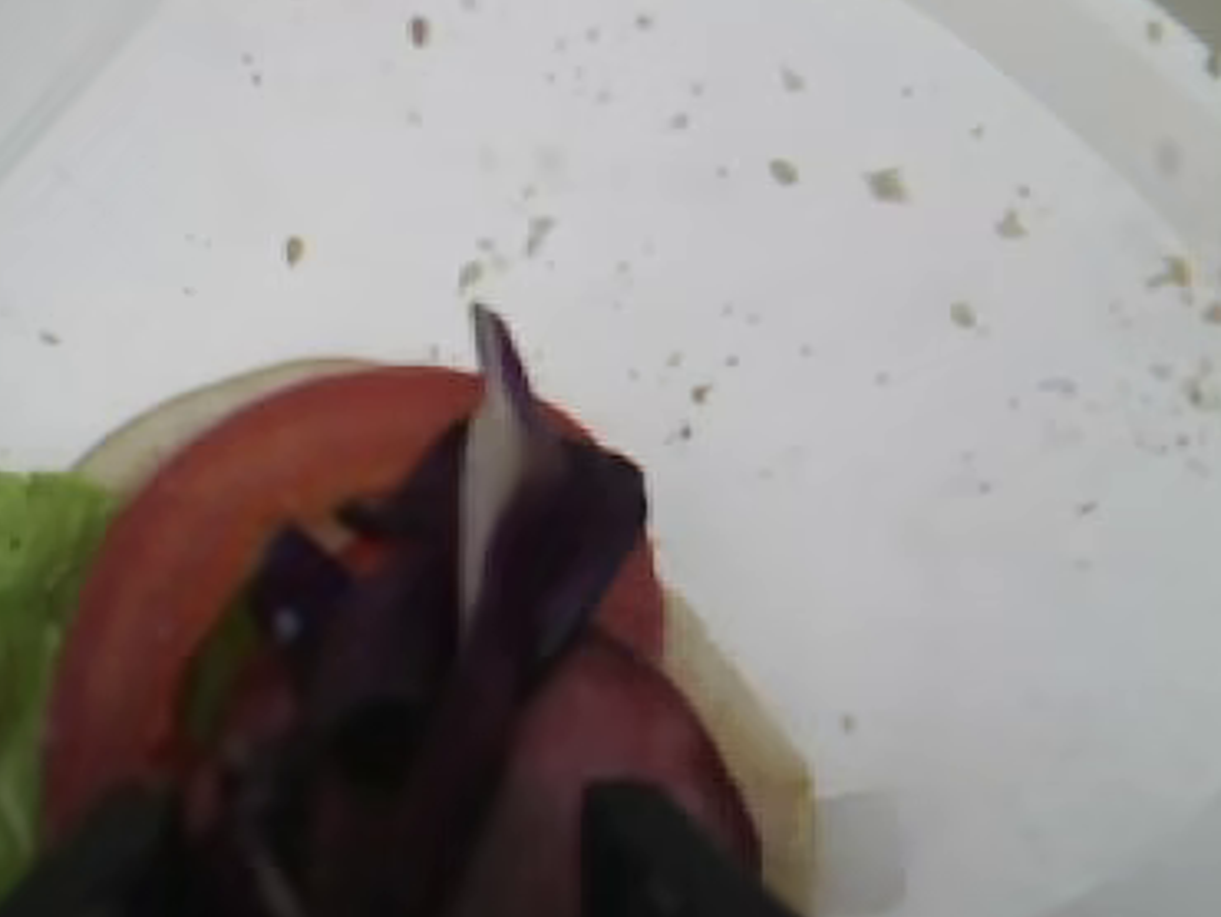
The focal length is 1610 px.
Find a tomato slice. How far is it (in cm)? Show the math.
Position in the image: (315, 446)
Opposite edges: (43, 760), (376, 367)
Size in the image = sqrt((376 - 43)^2 + (760 - 367)^2) = 515 px
Physical size ≈ 4.8 cm
Distance from the camera = focal length * physical size / size in the image = 1610 * 4.8 / 515 = 15.0 cm
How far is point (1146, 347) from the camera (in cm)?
17.1
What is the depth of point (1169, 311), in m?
0.171
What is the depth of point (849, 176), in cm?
17.2
